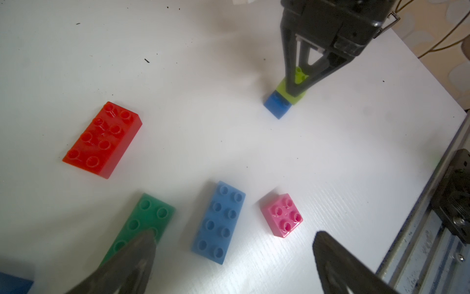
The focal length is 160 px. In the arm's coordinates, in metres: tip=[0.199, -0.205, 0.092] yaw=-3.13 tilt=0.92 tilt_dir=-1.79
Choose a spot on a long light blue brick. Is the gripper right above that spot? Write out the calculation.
Long light blue brick: at (220, 221)
Spot straight below the gripper: (214, 233)
Gap right in the image ≈ 0.004 m
Gap up in the image ≈ 0.010 m
Image right, in the arm's axes = (cos(yaw), sin(yaw)) = (cos(-3.13), sin(-3.13)) = (-1.000, -0.012)
Image up, in the arm's axes = (-sin(yaw), cos(yaw)) = (0.012, -1.000)
Move = gap right × image right + gap up × image up = 0.004 × (-1.000, -0.012) + 0.010 × (0.012, -1.000) = (-0.004, -0.010) m
New position = tip + move = (0.199, -0.205) + (-0.004, -0.010) = (0.195, -0.215) m
Length of the move = √((-0.004)² + (-0.010)²) = 0.011 m
Lined up (within 0.02 m)? 0.011 < 0.02, so yes
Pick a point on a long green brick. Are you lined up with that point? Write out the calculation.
Long green brick: at (147, 218)
Spot straight below the gripper: (214, 233)
Gap right in the image ≈ -0.059 m
Gap up in the image ≈ 0.012 m
Image right, in the arm's axes = (cos(yaw), sin(yaw)) = (cos(-3.13), sin(-3.13)) = (-1.000, -0.012)
Image up, in the arm's axes = (-sin(yaw), cos(yaw)) = (0.012, -1.000)
Move = gap right × image right + gap up × image up = -0.059 × (-1.000, -0.012) + 0.012 × (0.012, -1.000) = (0.059, -0.011) m
New position = tip + move = (0.199, -0.205) + (0.059, -0.011) = (0.258, -0.216) m
Length of the move = √(0.059² + (-0.011)²) = 0.060 m
Lined up (within 0.02 m)? 0.060 ≥ 0.02, so no
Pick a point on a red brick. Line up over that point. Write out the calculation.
Red brick: at (101, 138)
Spot straight below the gripper: (214, 233)
Gap right in the image ≈ -0.110 m
Gap up in the image ≈ 0.075 m
Image right, in the arm's axes = (cos(yaw), sin(yaw)) = (cos(-3.13), sin(-3.13)) = (-1.000, -0.012)
Image up, in the arm's axes = (-sin(yaw), cos(yaw)) = (0.012, -1.000)
Move = gap right × image right + gap up × image up = -0.110 × (-1.000, -0.012) + 0.075 × (0.012, -1.000) = (0.111, -0.074) m
New position = tip + move = (0.199, -0.205) + (0.111, -0.074) = (0.310, -0.279) m
Length of the move = √(0.111² + (-0.074)²) = 0.133 m
Lined up before moving (within 0.02 m)? 0.133 ≥ 0.02, so no
